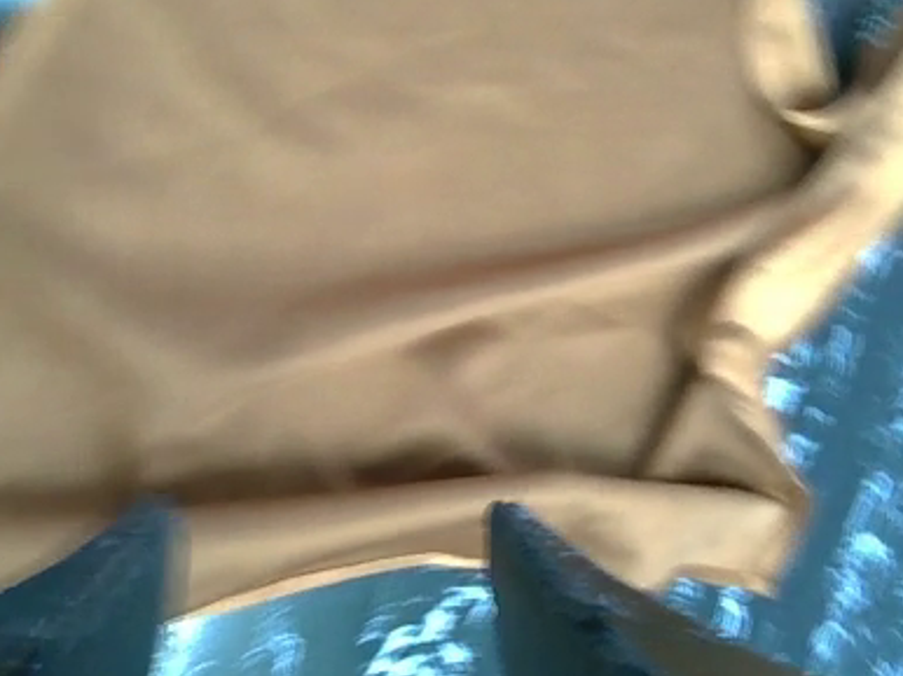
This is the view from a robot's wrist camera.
> How much does the wrist need to advance for the fingertips to be even with the large orange-brown soft cloth napkin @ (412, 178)? Round it. Reply in plain English.
18 cm from the fingertips.
> Where does the large orange-brown soft cloth napkin sit, left or right, with respect to the gripper? Reply in plain English.
Right, as far as I can tell.
